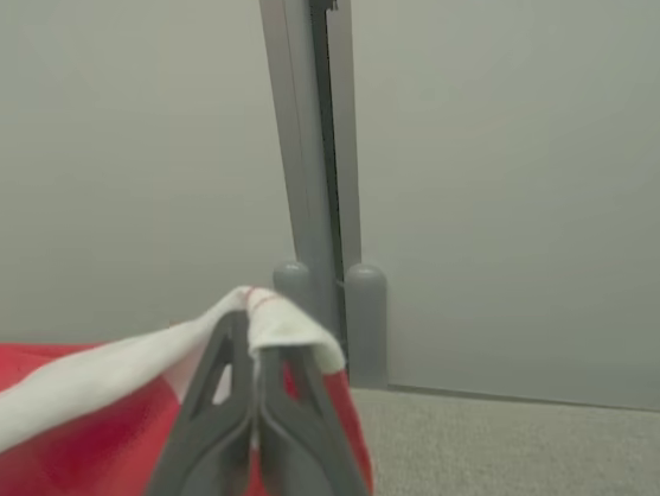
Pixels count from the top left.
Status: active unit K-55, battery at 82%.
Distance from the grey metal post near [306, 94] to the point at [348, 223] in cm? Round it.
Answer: 12 cm
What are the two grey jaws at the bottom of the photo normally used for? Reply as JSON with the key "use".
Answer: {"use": "gripping and holding objects"}
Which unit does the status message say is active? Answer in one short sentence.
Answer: The active unit is K-55.
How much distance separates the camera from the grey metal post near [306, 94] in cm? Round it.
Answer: 49 cm
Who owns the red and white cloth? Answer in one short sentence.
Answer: The photo can't show who owns the cloth.
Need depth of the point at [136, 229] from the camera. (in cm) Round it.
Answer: 58 cm
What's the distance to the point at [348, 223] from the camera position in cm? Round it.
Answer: 55 cm
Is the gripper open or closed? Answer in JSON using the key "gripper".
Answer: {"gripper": "closed"}
